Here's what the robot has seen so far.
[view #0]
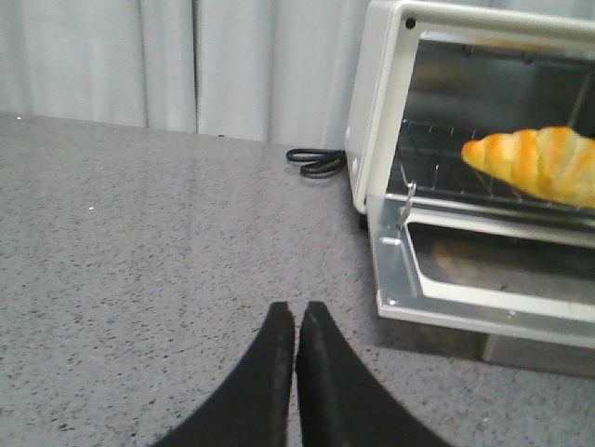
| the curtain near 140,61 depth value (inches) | 25.2 |
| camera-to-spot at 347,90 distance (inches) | 25.3 |
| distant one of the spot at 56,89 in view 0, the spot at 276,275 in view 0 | spot at 56,89 in view 0 |
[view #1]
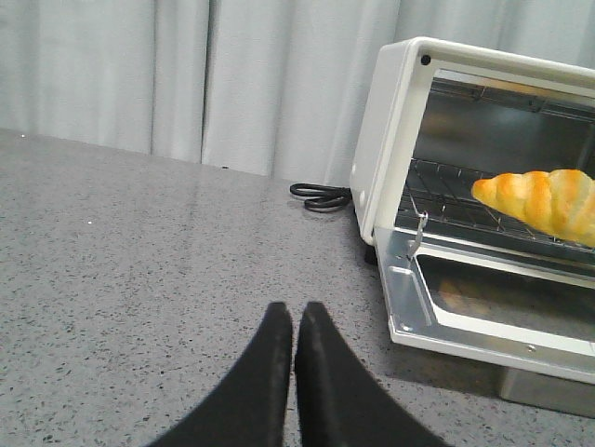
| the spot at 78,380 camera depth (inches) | 9.2 |
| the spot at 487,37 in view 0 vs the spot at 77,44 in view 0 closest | spot at 487,37 in view 0 |
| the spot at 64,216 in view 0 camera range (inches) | 16.1 |
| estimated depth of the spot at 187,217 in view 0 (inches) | 17.1 |
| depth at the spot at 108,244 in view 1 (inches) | 15.0 |
